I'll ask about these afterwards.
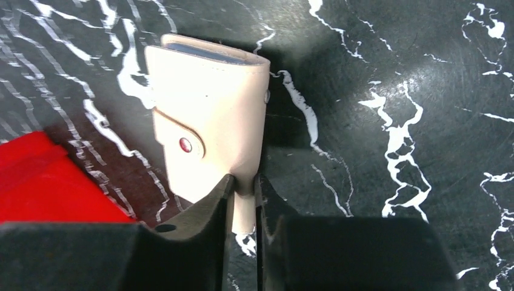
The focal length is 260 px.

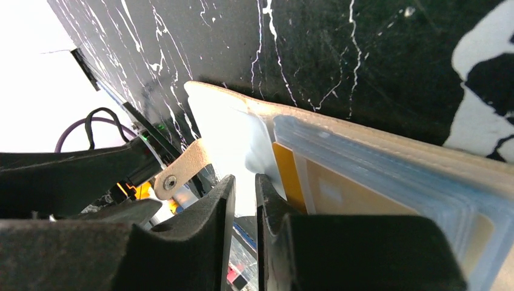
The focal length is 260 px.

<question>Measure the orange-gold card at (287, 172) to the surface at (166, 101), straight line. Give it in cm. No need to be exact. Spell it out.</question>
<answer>sixteen centimetres</answer>
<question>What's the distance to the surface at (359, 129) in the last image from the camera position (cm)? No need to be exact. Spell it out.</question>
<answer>eight centimetres</answer>
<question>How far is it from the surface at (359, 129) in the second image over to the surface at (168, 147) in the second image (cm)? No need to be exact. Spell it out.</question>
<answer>thirty centimetres</answer>
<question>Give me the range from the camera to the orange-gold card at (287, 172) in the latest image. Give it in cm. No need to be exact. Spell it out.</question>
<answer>ten centimetres</answer>
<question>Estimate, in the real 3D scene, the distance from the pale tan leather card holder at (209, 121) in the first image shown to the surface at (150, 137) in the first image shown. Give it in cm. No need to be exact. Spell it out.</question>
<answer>eight centimetres</answer>
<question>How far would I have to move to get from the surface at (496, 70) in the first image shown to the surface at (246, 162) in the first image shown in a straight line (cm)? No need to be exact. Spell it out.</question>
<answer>thirteen centimetres</answer>
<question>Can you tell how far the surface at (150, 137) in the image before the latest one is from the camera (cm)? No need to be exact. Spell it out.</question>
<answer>twenty centimetres</answer>
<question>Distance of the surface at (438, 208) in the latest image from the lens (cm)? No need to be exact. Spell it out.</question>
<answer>six centimetres</answer>
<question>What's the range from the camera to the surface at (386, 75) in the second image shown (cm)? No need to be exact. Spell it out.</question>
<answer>six centimetres</answer>
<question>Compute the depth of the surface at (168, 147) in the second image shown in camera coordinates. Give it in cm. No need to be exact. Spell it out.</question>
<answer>thirty-four centimetres</answer>
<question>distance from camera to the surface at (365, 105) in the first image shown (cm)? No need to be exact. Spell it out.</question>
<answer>fifteen centimetres</answer>
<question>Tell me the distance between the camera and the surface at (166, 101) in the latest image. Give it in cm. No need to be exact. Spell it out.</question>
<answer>twenty-three centimetres</answer>
